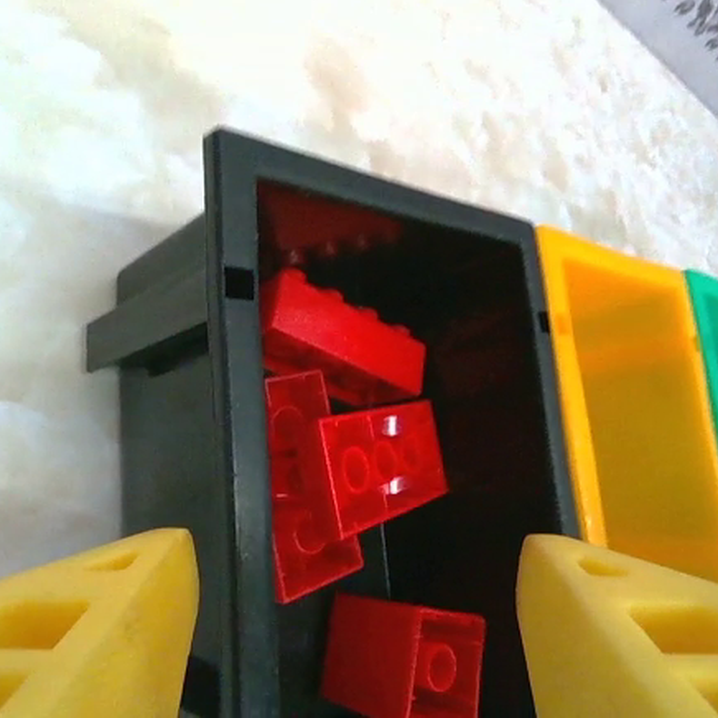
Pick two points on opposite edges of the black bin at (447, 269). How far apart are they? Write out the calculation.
Real size ~ 12.8 cm
Opposite edges: (123, 424), (561, 422)
Size in the image = sqrt((561 - 123)**2 + (424 - 422)**2) = 438 px
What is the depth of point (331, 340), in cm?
19.5
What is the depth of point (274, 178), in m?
0.144
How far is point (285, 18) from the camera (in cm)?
27.1
